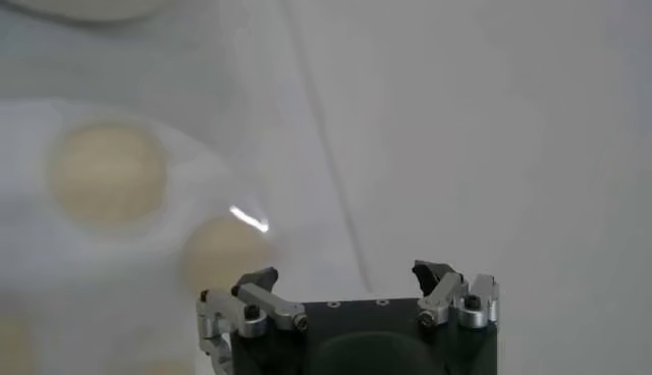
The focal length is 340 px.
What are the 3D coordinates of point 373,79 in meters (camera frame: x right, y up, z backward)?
(0.063, 0.163, -0.480)

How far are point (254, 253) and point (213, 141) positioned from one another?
136 mm

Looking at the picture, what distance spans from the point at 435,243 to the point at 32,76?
44.6 cm

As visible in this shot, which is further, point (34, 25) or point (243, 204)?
point (243, 204)

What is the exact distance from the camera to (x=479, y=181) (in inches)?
15.95

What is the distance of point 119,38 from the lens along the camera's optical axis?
1.091ft

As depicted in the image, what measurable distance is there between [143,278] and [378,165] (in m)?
0.328

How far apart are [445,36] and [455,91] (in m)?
0.070

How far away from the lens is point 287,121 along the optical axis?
1.664 feet

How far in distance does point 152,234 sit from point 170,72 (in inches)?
7.33

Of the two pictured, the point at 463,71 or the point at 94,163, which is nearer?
the point at 94,163

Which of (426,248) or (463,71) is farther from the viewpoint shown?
(426,248)

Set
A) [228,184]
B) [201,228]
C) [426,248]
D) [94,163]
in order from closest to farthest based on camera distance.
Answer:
[94,163] < [201,228] < [228,184] < [426,248]

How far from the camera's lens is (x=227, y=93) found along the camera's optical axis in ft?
1.402

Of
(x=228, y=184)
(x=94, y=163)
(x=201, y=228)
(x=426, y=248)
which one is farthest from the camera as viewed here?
(x=426, y=248)

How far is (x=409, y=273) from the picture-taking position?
18.65 inches

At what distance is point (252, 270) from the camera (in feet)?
1.196

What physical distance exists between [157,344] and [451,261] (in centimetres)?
34.2

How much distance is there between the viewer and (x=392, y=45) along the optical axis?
0.456 m

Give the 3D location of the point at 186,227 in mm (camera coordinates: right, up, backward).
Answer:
(-136, -32, -320)

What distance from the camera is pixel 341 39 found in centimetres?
50.6

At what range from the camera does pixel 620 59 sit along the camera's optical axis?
31.8 cm

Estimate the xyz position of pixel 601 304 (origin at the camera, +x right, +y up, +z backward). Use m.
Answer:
(0.281, -0.114, -0.343)
